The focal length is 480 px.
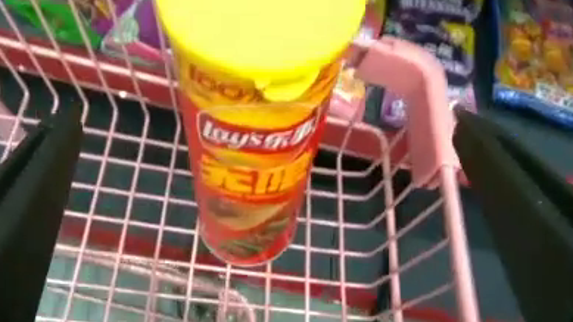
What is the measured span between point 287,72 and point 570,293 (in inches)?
3.62

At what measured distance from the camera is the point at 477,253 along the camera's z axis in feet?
3.043

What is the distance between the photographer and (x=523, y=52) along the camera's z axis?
1.846 ft

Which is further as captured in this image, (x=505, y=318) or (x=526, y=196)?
(x=505, y=318)

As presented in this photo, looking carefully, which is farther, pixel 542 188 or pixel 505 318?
pixel 505 318

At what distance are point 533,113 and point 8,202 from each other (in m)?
0.575

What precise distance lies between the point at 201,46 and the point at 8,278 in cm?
9.1

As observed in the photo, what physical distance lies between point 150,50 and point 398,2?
31.4cm

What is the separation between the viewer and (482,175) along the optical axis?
0.118m

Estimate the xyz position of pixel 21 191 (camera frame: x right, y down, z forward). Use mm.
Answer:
(-52, 6, 89)

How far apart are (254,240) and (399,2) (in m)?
0.435

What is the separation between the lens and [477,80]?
564mm

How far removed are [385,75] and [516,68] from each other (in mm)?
336

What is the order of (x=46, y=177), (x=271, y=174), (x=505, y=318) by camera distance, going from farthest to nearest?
(x=505, y=318) → (x=271, y=174) → (x=46, y=177)

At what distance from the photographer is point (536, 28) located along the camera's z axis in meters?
0.586

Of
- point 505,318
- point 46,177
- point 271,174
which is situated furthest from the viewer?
point 505,318

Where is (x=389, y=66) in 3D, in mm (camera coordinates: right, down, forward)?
(57, -53, 276)

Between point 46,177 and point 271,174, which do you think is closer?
point 46,177

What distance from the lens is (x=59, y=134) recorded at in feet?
0.350

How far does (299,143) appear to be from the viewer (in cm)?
19.5

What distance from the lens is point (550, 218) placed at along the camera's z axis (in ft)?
0.308

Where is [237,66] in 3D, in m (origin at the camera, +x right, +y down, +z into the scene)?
(-0.015, -0.029, 0.146)

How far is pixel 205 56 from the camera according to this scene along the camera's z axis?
0.146 meters
